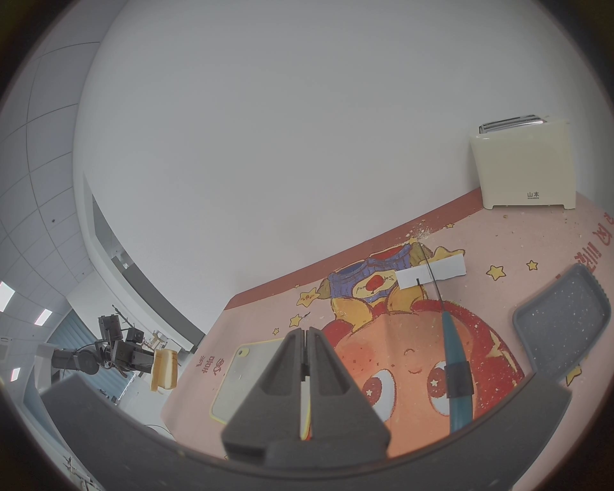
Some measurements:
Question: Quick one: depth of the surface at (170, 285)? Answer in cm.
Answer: About 97.1cm.

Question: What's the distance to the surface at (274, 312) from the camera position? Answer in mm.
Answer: About 450mm.

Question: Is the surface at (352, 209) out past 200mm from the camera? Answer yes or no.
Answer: Yes.

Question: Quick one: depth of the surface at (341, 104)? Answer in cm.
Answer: About 30.4cm.

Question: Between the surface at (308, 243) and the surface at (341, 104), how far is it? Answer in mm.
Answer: About 387mm.

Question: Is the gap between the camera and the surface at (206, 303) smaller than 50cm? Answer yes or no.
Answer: No.

